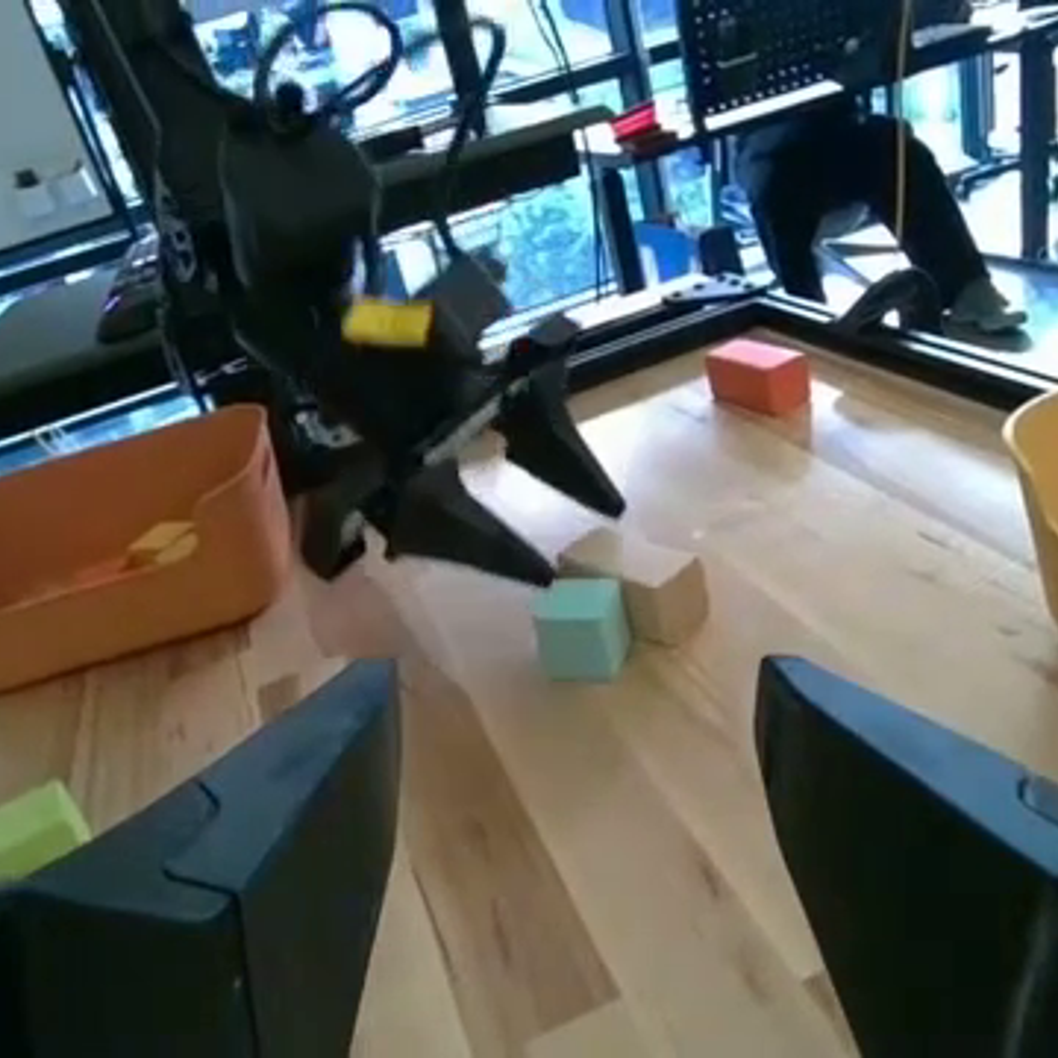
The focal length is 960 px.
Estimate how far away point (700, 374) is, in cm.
65.7
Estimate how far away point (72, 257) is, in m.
2.82
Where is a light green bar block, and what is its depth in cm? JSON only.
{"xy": [33, 827], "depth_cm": 34.7}
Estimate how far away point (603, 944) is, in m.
0.28
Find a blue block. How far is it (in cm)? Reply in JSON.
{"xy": [583, 633], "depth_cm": 37.9}
